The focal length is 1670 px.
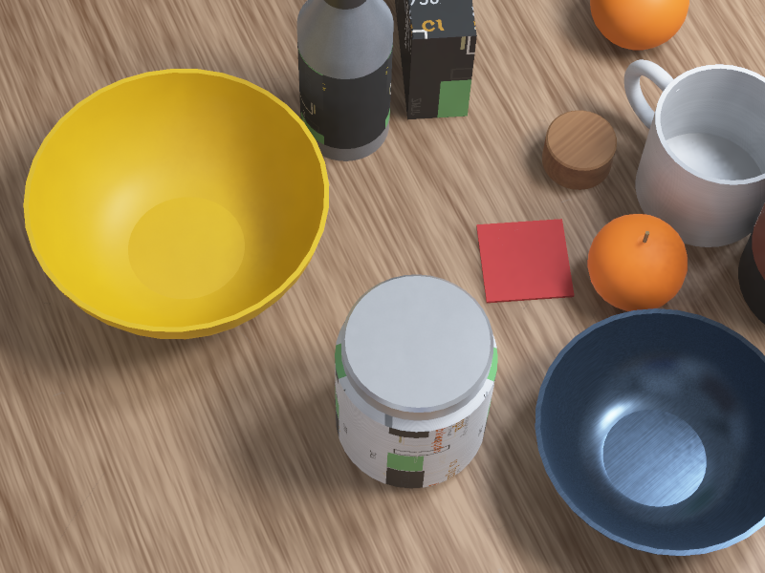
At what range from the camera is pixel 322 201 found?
3.230 feet

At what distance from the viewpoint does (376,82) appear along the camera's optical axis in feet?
3.301

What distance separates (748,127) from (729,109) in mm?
18

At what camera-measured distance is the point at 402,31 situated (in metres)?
1.086

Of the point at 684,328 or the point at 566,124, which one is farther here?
the point at 566,124

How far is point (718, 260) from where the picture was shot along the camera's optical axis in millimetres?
1046

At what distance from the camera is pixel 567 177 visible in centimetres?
105.5

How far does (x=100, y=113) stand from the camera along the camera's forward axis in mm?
1022

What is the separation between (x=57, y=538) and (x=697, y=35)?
1.755ft

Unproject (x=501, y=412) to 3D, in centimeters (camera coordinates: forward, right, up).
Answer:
(99.6, 7.1, -7.5)

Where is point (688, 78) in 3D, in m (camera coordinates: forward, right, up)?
(1.020, 0.188, 0.127)

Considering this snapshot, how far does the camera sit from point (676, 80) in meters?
1.014

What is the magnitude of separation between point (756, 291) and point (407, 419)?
25.8 cm

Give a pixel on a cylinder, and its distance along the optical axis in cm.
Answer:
[579, 150], 105.0 cm

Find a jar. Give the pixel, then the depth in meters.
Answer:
(414, 380), 0.881 meters

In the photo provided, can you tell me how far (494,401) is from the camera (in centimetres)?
99.9

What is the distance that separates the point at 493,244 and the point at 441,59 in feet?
0.392

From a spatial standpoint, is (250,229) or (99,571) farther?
(250,229)
